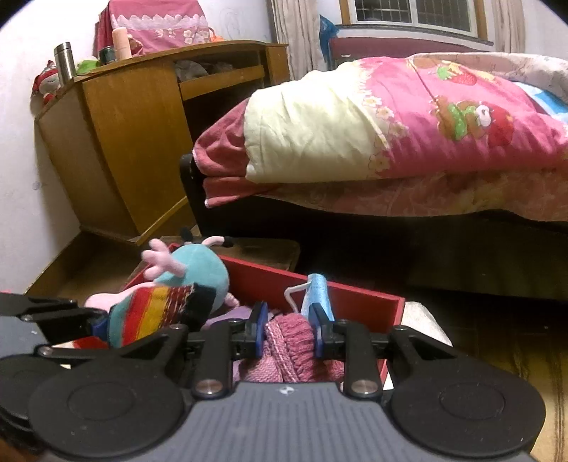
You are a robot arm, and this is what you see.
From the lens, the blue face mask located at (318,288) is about 15.9 centimetres away.
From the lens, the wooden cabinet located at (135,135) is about 60.9 centimetres away.
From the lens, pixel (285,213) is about 37.7 centimetres away.
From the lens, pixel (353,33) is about 188.7 centimetres away.
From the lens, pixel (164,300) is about 14.9 centimetres away.
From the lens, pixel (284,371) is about 10.1 centimetres away.
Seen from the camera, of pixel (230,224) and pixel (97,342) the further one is pixel (230,224).
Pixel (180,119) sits 74.8 centimetres from the camera.
